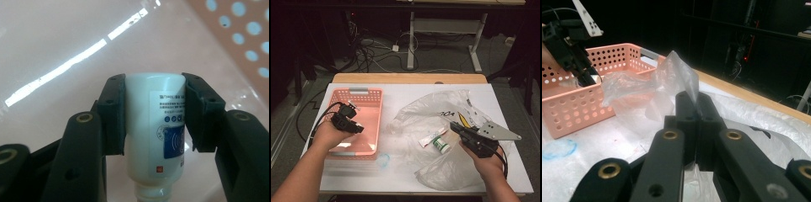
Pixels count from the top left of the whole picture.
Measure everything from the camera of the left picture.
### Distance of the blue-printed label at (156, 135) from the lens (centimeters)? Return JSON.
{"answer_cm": 9.2}

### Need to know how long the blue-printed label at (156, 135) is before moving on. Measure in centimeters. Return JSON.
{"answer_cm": 4.4}

